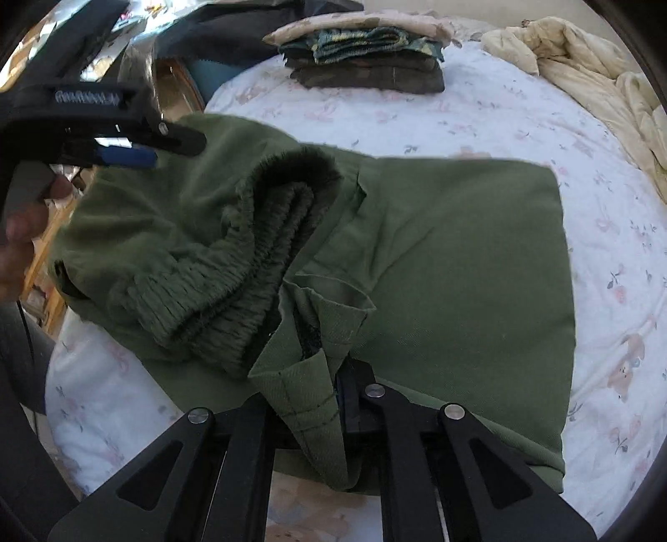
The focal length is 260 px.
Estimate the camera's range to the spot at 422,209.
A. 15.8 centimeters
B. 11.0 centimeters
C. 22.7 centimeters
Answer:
A
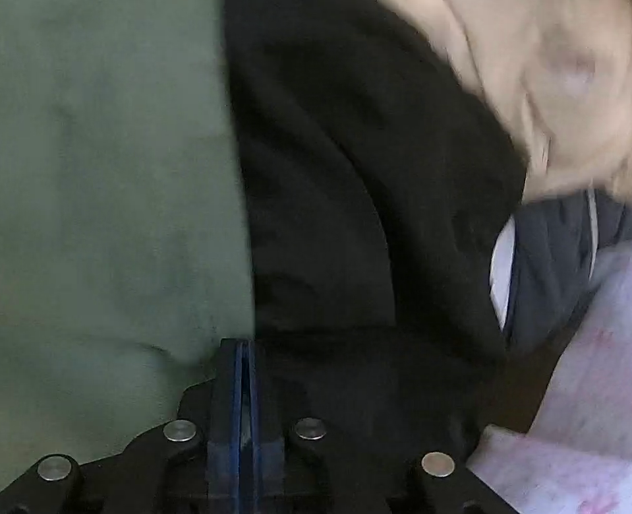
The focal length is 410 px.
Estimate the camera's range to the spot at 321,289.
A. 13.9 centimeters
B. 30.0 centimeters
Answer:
A
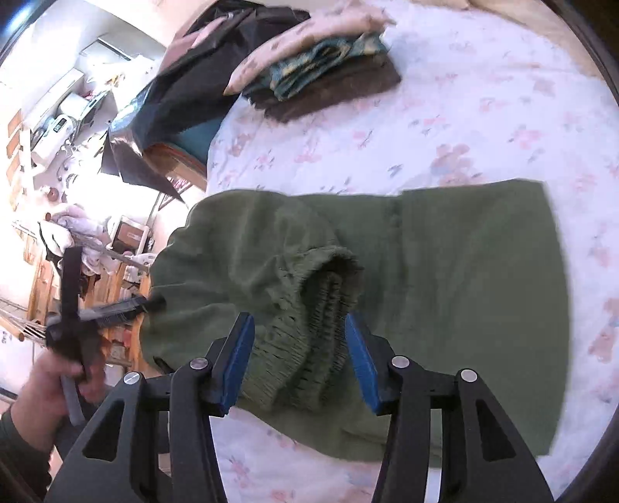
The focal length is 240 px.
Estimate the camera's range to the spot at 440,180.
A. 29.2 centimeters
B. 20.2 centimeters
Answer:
B
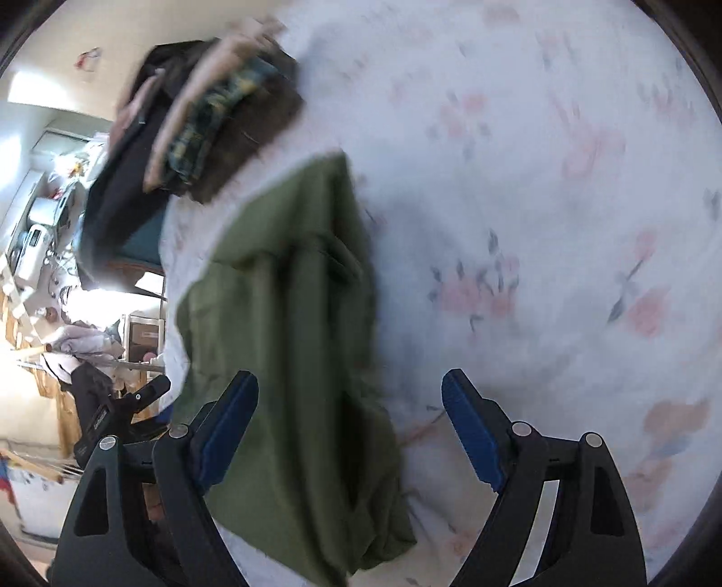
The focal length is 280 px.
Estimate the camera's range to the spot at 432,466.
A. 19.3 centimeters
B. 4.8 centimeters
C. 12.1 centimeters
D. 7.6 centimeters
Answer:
C
